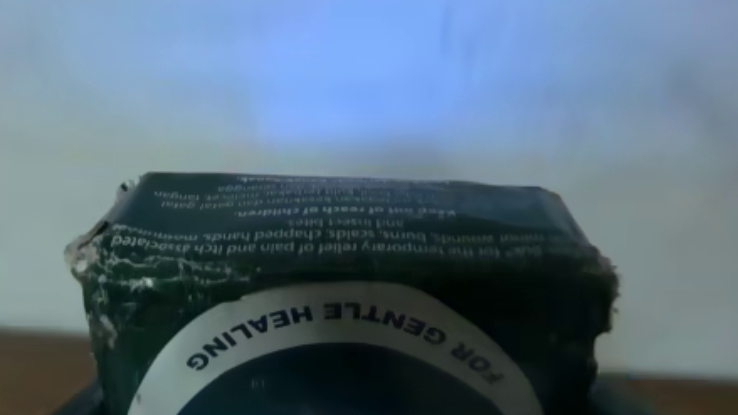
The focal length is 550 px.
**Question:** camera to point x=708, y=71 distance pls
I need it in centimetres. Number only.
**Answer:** 16.2

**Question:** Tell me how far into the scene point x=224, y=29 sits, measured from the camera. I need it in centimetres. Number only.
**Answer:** 15.7

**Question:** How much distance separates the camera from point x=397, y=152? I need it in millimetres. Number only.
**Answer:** 183

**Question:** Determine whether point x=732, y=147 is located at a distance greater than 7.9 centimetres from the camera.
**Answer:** yes

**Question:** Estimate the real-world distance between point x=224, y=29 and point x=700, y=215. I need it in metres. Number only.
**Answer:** 0.170

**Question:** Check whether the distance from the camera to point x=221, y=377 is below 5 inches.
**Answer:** yes

